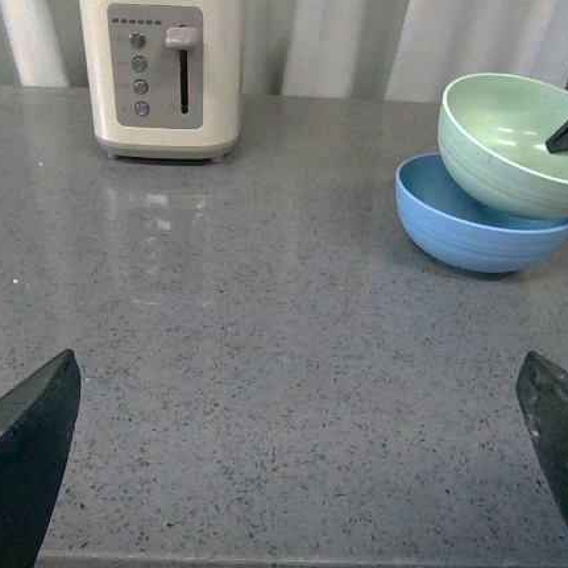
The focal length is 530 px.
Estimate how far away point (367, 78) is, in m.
0.78
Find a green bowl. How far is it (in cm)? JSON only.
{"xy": [498, 119], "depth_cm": 42.6}
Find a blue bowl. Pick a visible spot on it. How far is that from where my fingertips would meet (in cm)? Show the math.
Where the fingertips would meet: pixel (290, 370), depth ~ 10.2 cm
Blue bowl: pixel (475, 237), depth ~ 35.2 cm
Ahead = object depth - fingertip depth = 35.2 - 10.2 = 25.0 cm
Right of the fingertips ~ 14.6 cm
Down from the fingertips ~ -3.6 cm
Total distance = sqrt(ahead**2 + right**2 + down**2) = sqrt(25.0**2 + 14.6**2 + (-3.6)**2) = 29.2 cm
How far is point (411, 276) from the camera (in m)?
0.39
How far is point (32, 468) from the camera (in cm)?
8.1
